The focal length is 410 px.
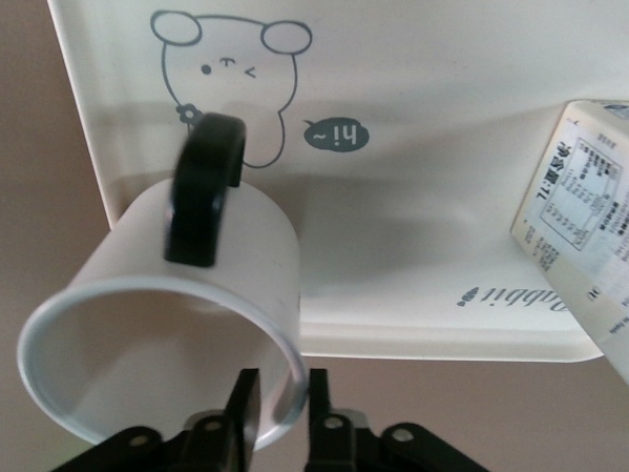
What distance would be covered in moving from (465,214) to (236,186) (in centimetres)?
11.5

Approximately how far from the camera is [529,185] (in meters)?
0.197

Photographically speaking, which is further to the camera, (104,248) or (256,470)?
(256,470)

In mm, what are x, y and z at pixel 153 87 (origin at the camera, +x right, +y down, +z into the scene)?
(-66, -60, 165)

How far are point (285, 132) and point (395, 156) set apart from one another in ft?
0.168

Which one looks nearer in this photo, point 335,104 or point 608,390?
point 335,104

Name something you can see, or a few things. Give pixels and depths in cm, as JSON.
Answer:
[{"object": "tray", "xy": [412, 56], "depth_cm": 16.1}, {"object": "white cup", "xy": [213, 299], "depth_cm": 12.6}, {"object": "milk", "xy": [601, 224], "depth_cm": 15.8}]

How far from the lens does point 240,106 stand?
171 mm

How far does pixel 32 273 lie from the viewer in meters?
0.225

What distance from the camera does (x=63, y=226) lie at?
20.7 cm

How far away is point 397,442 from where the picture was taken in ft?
0.347

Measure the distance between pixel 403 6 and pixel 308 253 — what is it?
12.2cm

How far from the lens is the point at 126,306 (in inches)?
7.21

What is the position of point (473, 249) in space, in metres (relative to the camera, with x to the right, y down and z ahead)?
(0.086, 0.007, 0.220)

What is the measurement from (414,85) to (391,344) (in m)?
0.160

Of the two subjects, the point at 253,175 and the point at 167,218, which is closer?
the point at 167,218

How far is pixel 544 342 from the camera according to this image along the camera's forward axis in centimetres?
26.8

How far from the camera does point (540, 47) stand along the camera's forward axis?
15.9 centimetres
